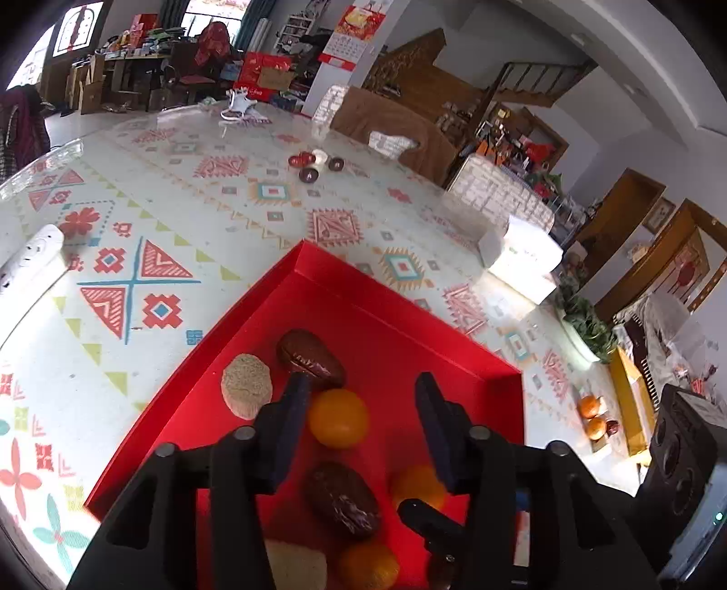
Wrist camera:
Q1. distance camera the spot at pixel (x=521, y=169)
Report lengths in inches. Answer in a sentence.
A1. The depth is 93.8 inches.

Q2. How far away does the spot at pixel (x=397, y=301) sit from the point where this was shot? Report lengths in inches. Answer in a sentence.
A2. I'd estimate 8.8 inches.

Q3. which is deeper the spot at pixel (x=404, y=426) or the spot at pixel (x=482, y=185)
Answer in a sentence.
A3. The farther one is the spot at pixel (x=482, y=185).

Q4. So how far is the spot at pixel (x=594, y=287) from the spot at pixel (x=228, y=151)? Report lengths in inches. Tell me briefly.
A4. Roughly 138.5 inches.

